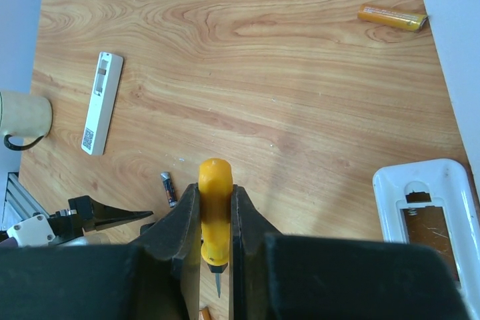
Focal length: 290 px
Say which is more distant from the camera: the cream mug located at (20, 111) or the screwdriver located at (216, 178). the cream mug
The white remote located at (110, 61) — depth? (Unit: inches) ~15.6in
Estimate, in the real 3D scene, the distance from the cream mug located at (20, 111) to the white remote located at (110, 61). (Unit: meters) ~0.241m
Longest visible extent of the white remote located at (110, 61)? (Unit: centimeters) ~14.6cm
